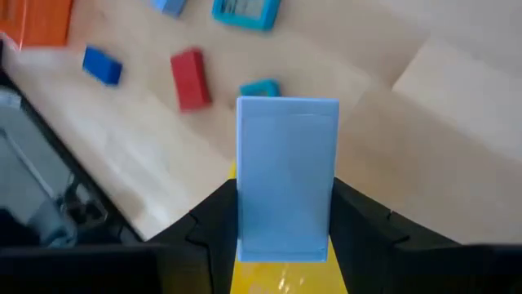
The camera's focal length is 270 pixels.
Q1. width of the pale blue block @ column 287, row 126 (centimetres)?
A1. 3.3

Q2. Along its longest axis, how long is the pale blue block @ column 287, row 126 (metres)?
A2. 0.058

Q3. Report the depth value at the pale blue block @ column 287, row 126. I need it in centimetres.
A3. 8.9

